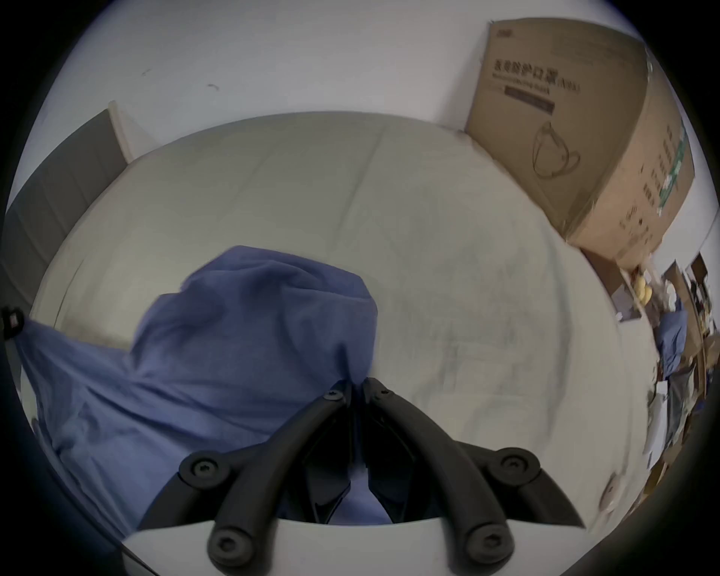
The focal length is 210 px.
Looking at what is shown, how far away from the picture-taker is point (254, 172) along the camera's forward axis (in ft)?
0.854

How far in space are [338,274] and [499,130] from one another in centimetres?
63.5

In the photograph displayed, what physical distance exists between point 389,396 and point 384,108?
816mm

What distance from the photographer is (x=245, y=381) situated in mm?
114

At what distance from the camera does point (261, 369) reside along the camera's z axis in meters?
0.120

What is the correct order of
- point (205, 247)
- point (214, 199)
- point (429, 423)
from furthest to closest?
point (214, 199), point (205, 247), point (429, 423)

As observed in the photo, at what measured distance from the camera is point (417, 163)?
1.022 ft

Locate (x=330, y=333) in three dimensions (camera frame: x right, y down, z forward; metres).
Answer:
(-0.018, 0.026, 0.123)

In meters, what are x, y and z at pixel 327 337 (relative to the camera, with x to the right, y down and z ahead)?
(-0.019, 0.029, 0.123)

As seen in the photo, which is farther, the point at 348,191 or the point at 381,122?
the point at 381,122

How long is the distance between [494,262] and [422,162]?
22.4cm

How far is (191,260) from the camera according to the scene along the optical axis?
166mm

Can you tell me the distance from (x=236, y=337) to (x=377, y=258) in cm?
12.8

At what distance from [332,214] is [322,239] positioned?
0.038 meters

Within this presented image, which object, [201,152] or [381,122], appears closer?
[201,152]

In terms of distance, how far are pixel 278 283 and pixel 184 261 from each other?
119 mm

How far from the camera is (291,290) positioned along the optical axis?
144mm

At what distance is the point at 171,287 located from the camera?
0.148 meters

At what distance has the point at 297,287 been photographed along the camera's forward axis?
0.148 m

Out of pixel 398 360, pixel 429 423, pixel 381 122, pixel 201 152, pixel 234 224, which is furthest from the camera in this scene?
pixel 381 122

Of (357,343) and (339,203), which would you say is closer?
(357,343)

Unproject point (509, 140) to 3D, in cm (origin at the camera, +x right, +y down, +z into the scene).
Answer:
(38.5, -38.2, 37.3)

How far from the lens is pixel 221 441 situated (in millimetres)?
93
